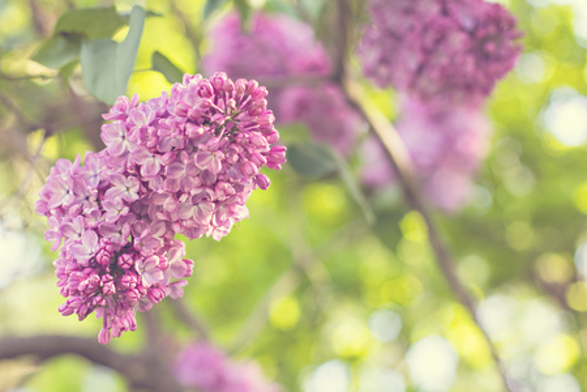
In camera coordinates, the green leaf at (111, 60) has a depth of 47 cm.
